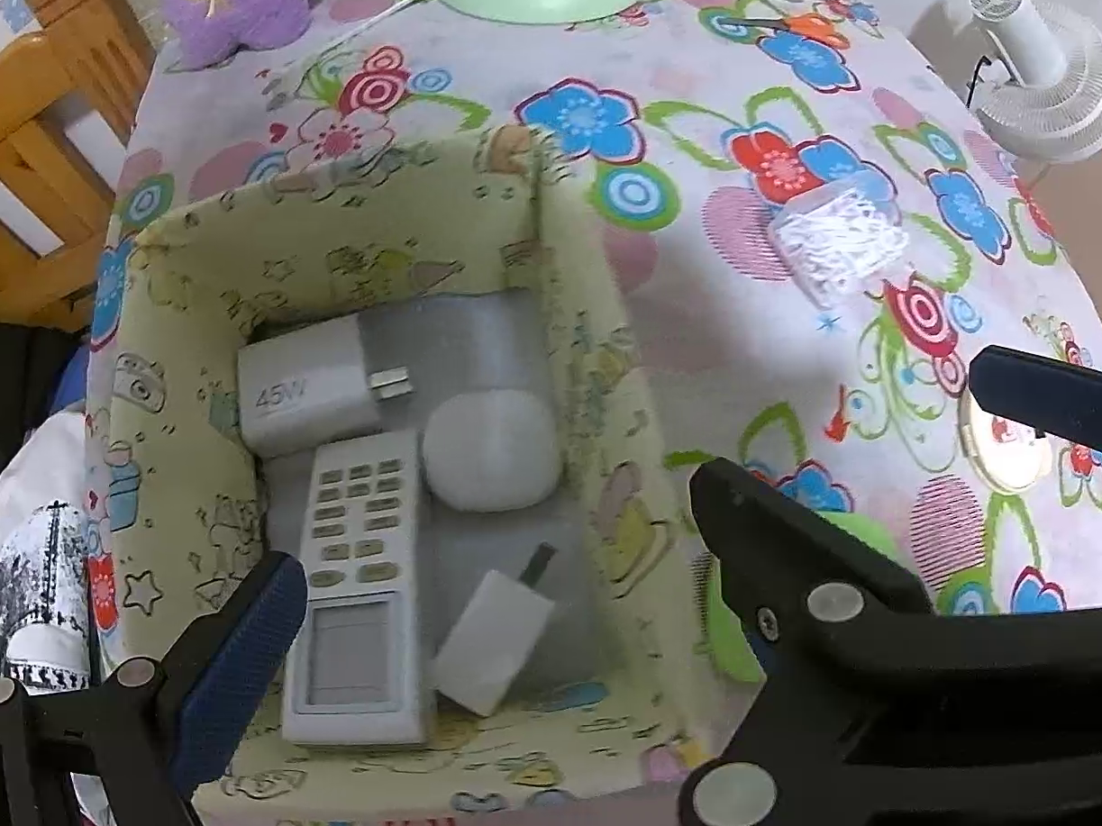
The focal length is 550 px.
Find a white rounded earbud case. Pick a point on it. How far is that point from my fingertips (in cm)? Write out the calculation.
Where the fingertips would meet: pixel (518, 547), depth ≈ 13.1 cm
White rounded earbud case: pixel (492, 450), depth ≈ 20.5 cm
Forward = object depth − fingertip depth = 20.5 − 13.1 = 7.4 cm
Right of the fingertips ≈ -1.0 cm
Down from the fingertips ≈ -1.7 cm
Distance = √(forward² + right² + down²) = √(7.4² + (-1.0)² + (-1.7)²) = 7.7 cm
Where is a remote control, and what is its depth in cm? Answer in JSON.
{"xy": [357, 585], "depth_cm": 16.7}
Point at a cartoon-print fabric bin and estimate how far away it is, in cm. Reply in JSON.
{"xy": [609, 396], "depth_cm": 14.8}
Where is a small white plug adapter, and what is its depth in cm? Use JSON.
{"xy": [496, 639], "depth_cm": 16.6}
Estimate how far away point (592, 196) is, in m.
0.281
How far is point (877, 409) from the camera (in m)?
0.237
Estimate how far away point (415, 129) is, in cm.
30.4
